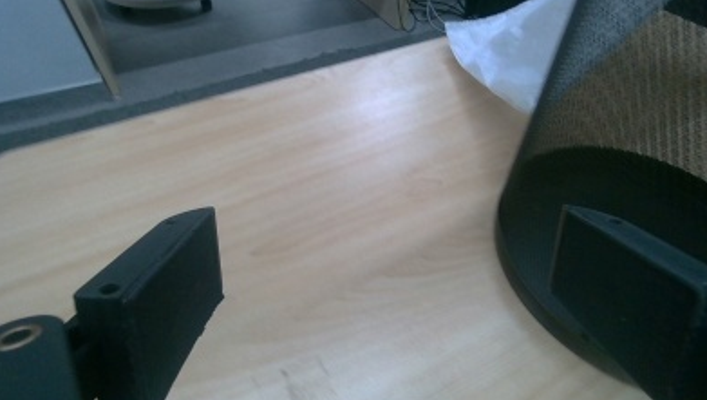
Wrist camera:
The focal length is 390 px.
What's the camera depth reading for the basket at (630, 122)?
30.8 cm
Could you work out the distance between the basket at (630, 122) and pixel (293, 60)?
134.3 cm
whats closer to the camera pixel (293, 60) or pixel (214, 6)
pixel (293, 60)
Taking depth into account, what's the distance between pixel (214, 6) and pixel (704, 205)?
190.1 cm
